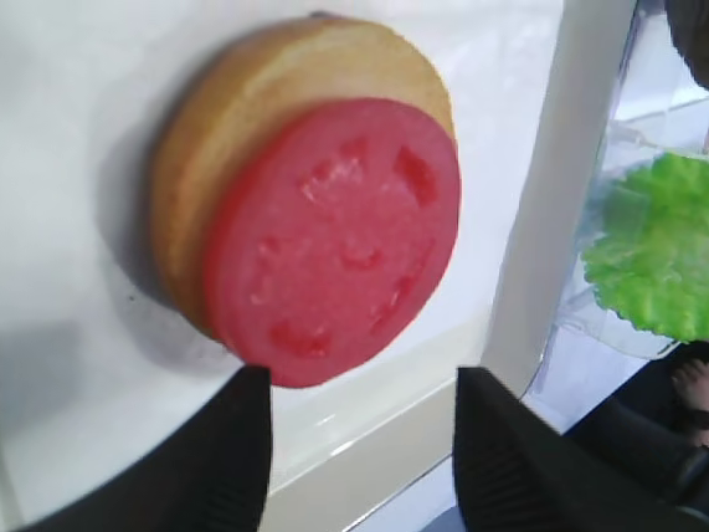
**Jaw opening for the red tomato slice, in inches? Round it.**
3

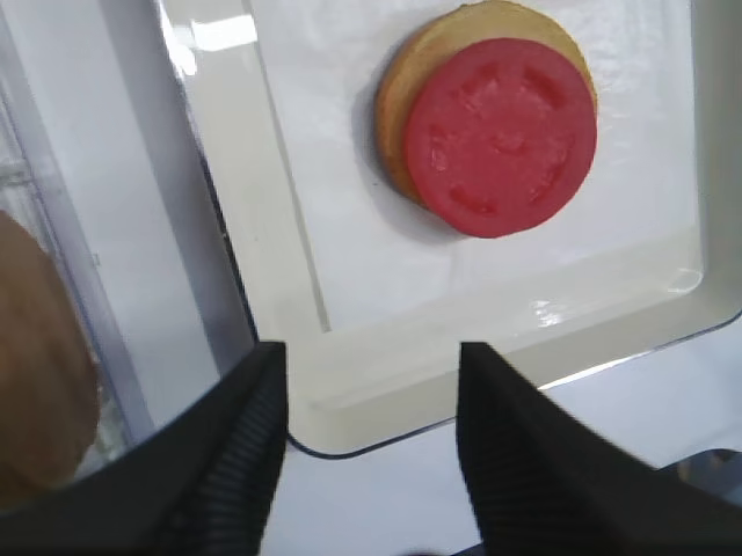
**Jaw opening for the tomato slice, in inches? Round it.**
3

